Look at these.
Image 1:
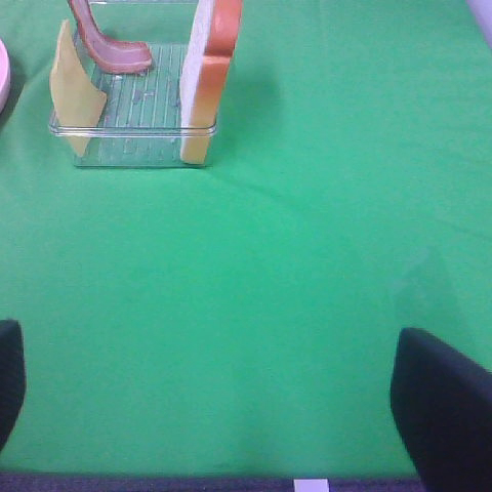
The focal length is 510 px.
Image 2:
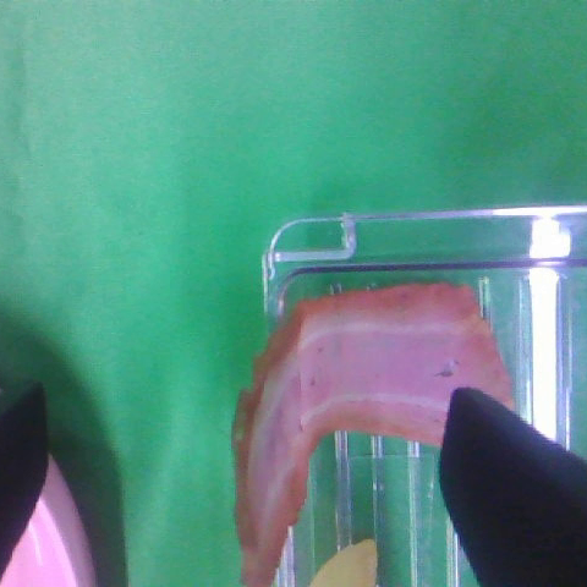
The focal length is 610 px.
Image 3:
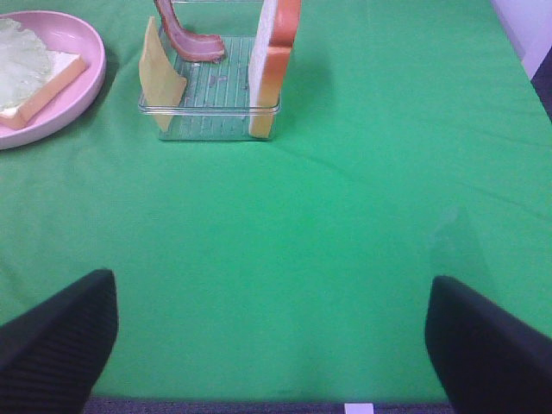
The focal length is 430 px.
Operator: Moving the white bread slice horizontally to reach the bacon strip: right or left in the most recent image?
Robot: left
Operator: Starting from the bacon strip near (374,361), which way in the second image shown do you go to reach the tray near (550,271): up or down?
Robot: up
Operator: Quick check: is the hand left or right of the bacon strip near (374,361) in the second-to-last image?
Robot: left
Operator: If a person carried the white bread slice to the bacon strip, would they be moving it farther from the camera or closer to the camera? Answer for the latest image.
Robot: farther
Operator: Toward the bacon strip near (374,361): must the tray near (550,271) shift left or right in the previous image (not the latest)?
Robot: left
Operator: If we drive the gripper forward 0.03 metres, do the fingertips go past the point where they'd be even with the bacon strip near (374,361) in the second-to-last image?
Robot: nope
